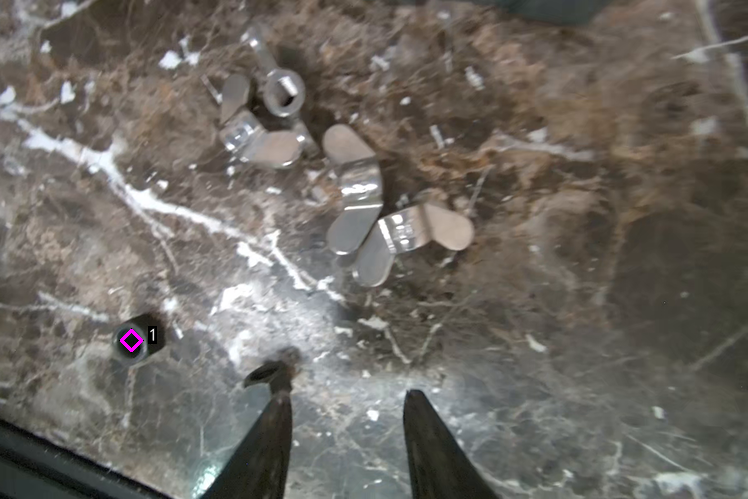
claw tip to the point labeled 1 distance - 4.9 inches
